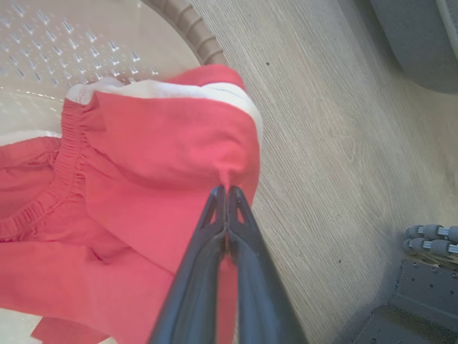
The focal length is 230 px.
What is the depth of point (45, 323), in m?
0.176
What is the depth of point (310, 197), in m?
0.315
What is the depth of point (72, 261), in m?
0.173
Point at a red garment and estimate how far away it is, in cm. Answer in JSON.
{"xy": [65, 247], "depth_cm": 17.6}
